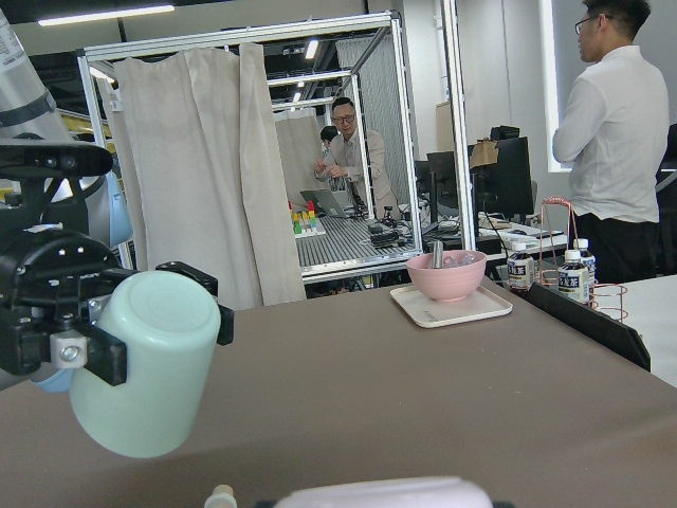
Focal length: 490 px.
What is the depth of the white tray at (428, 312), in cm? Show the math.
Physical size ≈ 25.1 cm
Edges: (402, 307), (511, 307)
Size in pixels = 511 - 402 = 109 px
Distance from the camera = focal length · physical size / size in pixels = 490 · 25.1 / 109 = 112.8 cm
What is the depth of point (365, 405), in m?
0.757
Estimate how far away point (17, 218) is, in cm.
35.9
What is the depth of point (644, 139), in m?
1.828
